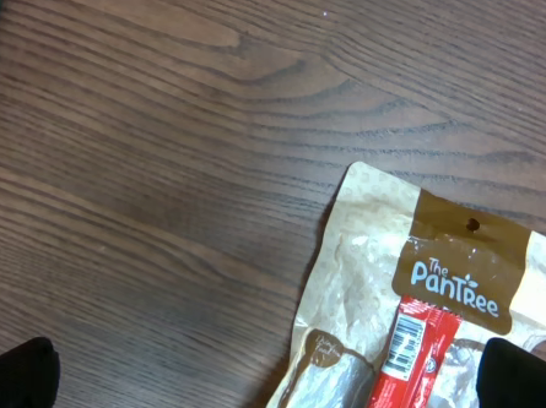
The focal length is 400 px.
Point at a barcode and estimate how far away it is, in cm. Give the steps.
Location: (410, 327)
Opposite edges: (395, 376), (413, 317)
Apparent size = sqrt((413 - 395)^2 + (376 - 317)^2) = 62 px
Real size ≈ 3.2 cm
Depth = focal length * real size / apparent size = 400 * 3.2 / 62 = 20.6 cm
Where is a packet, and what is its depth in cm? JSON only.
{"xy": [434, 251], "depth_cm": 21.9}
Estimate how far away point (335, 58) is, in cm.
22.9
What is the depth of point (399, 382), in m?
0.208
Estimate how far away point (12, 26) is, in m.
0.226
